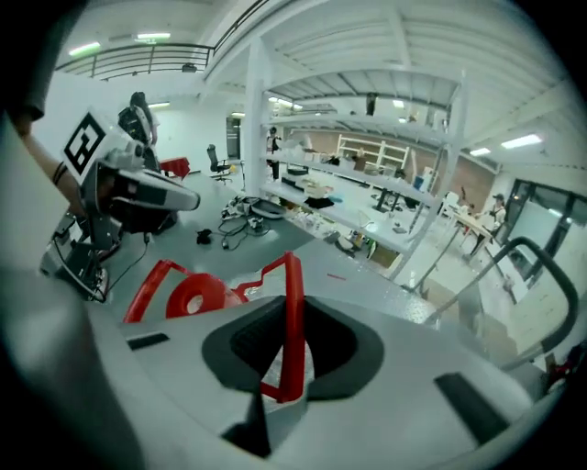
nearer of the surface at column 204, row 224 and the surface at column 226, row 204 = The surface at column 204, row 224
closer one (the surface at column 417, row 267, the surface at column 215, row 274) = The surface at column 215, row 274
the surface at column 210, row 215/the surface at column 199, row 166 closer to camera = The surface at column 210, row 215
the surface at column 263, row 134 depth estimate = 158 cm
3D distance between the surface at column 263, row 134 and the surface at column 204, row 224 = 138 cm
